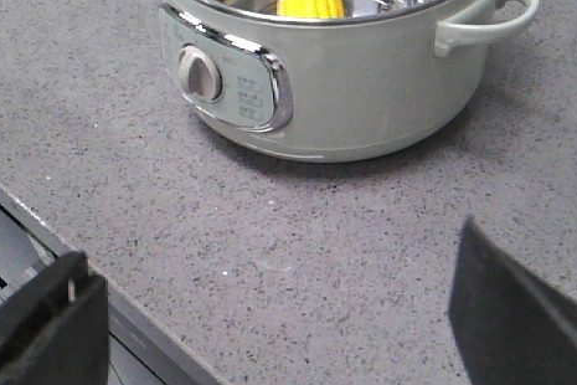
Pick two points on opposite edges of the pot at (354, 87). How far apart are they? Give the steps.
Real span ≈ 23.6 cm
Edges: (159, 11), (535, 11)
Span in pixels = 535 - 159 = 376 px
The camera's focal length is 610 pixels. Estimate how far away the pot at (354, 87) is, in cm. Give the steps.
Distance = focal length × real span / span in pixels = 610 × 23.6 / 376 = 38.3 cm
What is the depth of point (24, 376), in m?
0.084
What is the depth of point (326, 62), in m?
0.362
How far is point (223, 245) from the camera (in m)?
0.404
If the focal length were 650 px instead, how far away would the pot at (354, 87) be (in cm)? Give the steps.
Distance = focal length × real span / span in pixels = 650 × 23.6 / 376 = 40.8 cm
